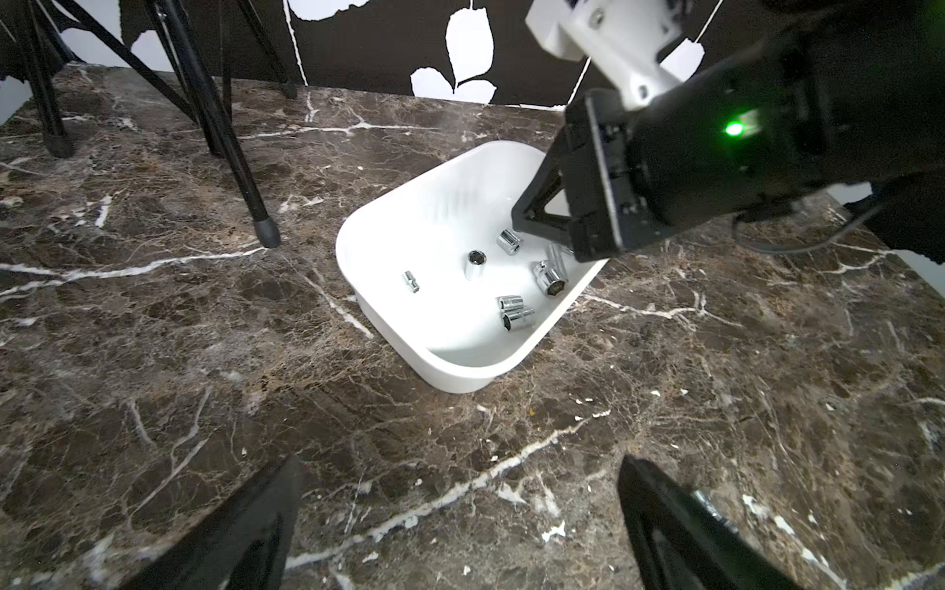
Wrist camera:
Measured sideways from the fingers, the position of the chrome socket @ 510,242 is 47mm to the right.
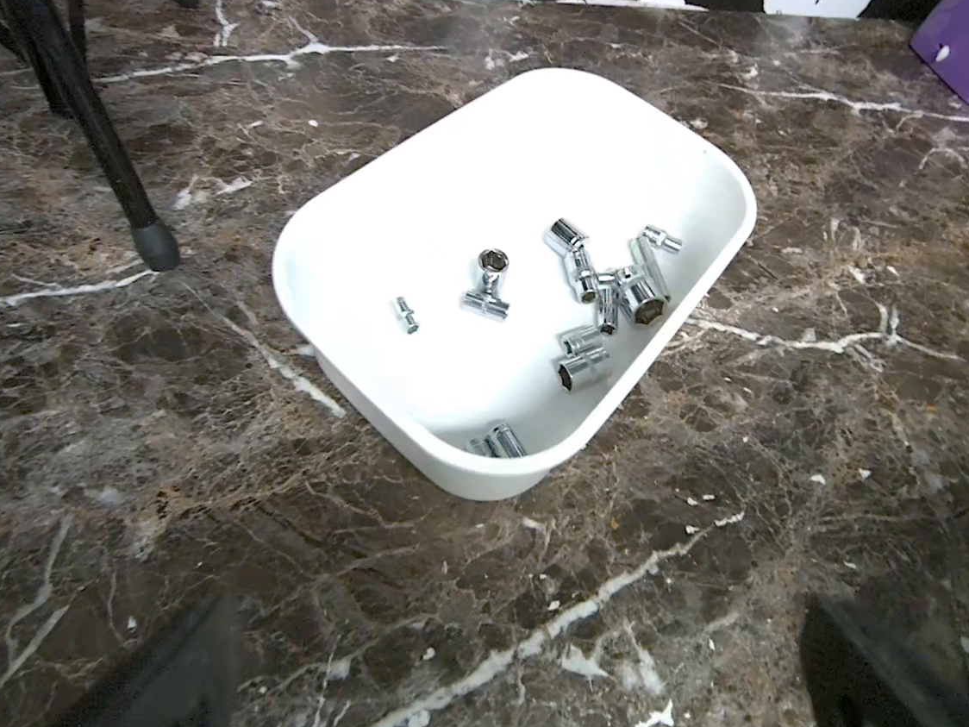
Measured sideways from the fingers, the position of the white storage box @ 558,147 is 20mm to the right.
